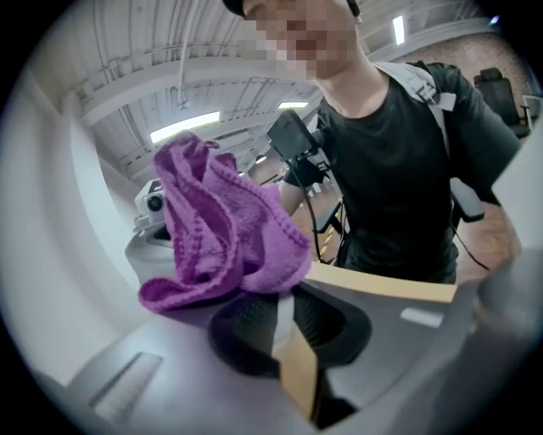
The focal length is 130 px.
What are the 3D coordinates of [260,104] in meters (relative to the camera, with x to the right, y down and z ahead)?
(-0.476, -2.897, 2.696)

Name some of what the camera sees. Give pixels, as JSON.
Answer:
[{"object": "cloth", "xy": [220, 228]}]

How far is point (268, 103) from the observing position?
109.88 inches

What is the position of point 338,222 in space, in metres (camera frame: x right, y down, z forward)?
(0.322, 0.031, 0.656)

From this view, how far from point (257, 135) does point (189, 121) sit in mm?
3212

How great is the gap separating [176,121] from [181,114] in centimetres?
16.9

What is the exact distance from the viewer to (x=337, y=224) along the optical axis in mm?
656

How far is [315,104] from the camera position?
3.489 metres

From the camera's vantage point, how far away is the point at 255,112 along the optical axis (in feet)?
9.759

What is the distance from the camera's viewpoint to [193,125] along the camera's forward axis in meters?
1.490

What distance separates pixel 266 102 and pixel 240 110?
30.57 inches

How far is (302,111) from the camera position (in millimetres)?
3437

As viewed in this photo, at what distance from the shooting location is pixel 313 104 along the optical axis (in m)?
3.441

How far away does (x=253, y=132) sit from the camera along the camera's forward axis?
3.803 m
